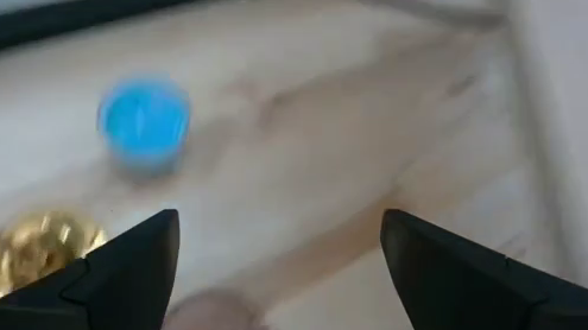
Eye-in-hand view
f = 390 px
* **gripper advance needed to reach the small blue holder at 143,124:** 12 cm
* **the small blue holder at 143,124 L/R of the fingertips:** left
